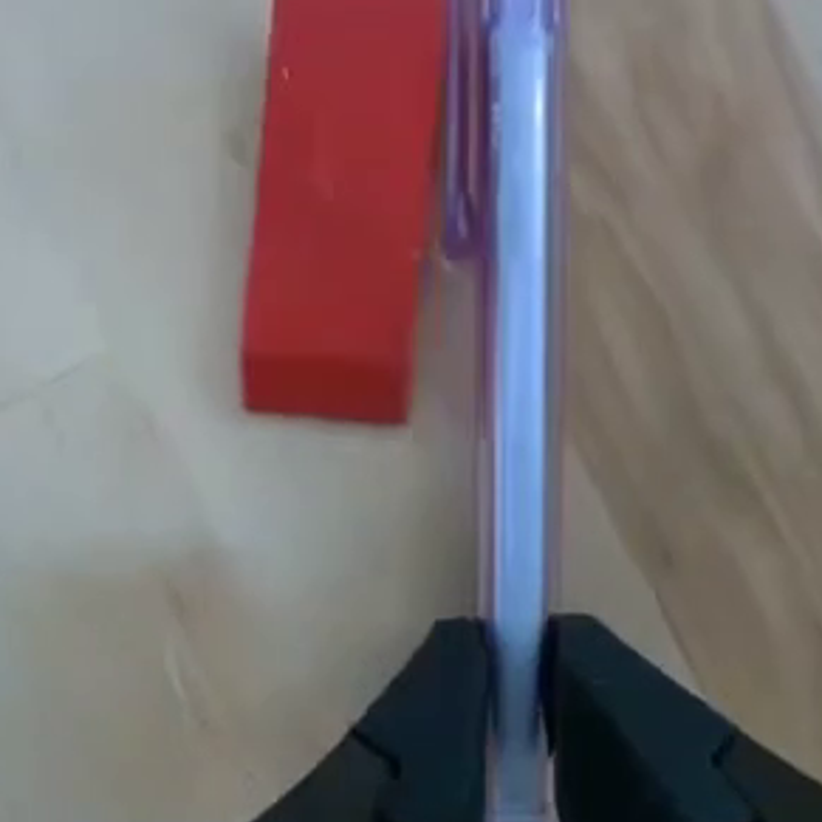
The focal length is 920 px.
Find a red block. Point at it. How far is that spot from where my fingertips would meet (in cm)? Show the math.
Where the fingertips would meet: at (525, 665), depth ≈ 11.0 cm
Red block: at (357, 35), depth ≈ 10.0 cm
Forward = object depth − fingertip depth = 10.0 − 11.0 = -1.0 cm
Right of the fingertips ≈ -1.9 cm
Down from the fingertips ≈ -7.1 cm
Total distance = √(forward² + right² + down²) = √((-1.0)² + (-1.9)² + (-7.1)²) = 7.4 cm
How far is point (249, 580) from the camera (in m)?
0.106
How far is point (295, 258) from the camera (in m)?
0.101
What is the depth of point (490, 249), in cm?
10.5
